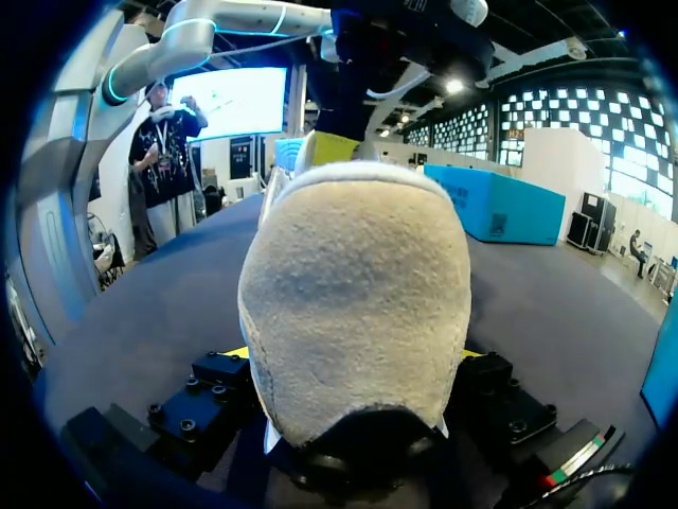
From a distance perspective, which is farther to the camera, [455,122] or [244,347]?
[455,122]

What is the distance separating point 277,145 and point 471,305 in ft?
10.639

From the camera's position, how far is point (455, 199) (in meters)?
0.484

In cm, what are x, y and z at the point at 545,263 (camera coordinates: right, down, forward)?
(36.9, 0.5, 31.3)

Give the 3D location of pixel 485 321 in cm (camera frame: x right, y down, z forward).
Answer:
(12.6, 5.8, 18.1)

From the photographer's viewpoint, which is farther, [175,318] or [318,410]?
[175,318]

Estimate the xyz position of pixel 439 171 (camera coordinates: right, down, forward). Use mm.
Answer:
(240, -252, 559)

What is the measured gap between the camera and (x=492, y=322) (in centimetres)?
17.8

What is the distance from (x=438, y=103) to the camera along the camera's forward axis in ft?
18.024

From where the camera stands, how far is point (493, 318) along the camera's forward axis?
184 millimetres

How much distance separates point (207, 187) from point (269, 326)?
3765mm

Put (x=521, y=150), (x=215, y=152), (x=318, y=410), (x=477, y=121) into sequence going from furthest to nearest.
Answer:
(x=477, y=121)
(x=521, y=150)
(x=215, y=152)
(x=318, y=410)

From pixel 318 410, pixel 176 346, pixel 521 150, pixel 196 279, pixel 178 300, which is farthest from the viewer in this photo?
pixel 521 150

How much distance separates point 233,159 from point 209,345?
5.103 metres

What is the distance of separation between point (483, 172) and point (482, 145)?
6856mm

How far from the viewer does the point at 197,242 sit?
13.42 inches

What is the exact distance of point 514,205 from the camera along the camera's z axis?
36.2 centimetres

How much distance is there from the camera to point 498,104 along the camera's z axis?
4.229 m

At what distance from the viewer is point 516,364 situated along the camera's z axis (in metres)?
0.128

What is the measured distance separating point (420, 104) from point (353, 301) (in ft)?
26.466

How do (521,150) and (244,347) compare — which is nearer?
(244,347)

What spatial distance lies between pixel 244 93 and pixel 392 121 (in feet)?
20.468

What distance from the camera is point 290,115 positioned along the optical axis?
474.9cm
